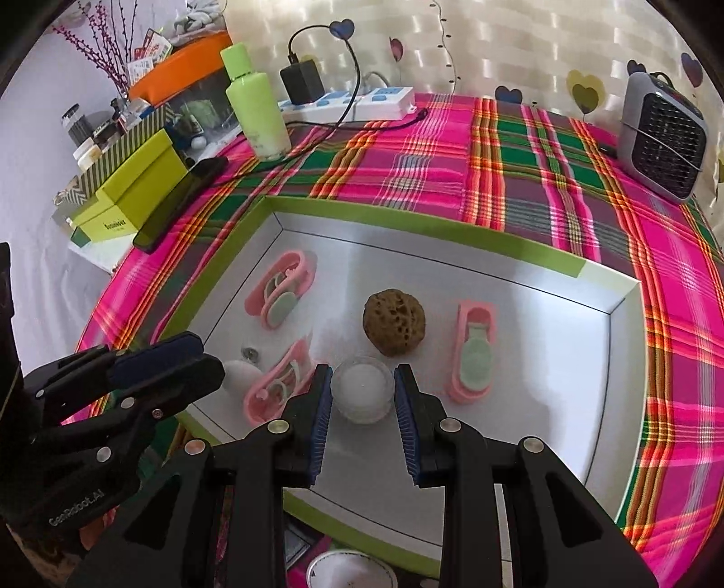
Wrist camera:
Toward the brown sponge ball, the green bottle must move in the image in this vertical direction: down.
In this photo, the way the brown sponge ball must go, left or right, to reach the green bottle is left.
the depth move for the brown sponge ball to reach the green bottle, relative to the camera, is farther
